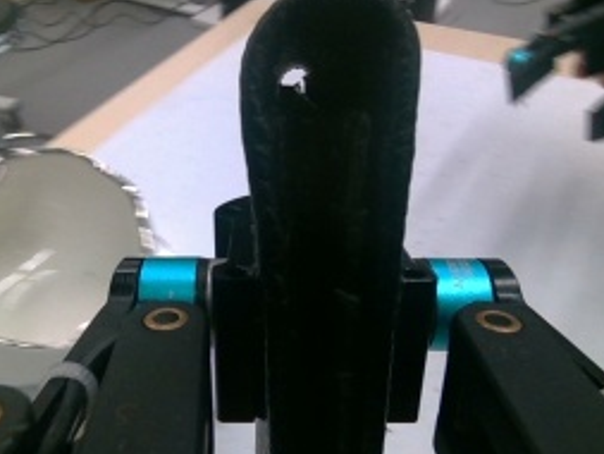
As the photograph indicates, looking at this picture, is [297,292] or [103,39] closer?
[297,292]

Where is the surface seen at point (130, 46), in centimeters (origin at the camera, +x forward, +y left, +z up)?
(198.0, 67.6, 70.9)

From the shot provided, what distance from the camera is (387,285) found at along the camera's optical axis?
3.01 inches

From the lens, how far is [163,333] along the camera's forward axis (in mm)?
71

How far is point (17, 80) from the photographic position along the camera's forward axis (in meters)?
1.775

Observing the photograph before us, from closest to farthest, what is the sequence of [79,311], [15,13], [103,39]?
1. [79,311]
2. [15,13]
3. [103,39]

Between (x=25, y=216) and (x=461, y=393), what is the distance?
306mm

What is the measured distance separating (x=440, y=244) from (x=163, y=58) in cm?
174.8

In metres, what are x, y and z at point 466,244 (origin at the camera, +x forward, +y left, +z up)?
(0.393, -0.120, -0.013)

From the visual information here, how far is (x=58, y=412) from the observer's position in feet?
0.198

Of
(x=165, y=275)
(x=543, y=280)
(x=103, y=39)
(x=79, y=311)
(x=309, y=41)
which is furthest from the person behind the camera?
(x=103, y=39)

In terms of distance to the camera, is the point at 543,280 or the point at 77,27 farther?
the point at 77,27

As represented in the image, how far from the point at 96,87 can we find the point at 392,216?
188.3 cm

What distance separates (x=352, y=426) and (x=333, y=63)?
0.055 metres

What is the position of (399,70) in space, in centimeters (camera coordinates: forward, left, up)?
(6.8, -1.2, 2.0)

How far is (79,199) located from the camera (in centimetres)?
30.9

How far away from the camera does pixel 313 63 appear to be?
0.219 ft

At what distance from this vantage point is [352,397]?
0.080 m

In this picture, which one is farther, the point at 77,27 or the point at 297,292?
the point at 77,27

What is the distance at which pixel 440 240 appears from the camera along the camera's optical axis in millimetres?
395

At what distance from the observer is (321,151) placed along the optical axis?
0.227 ft

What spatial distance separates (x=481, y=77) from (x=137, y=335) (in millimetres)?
574
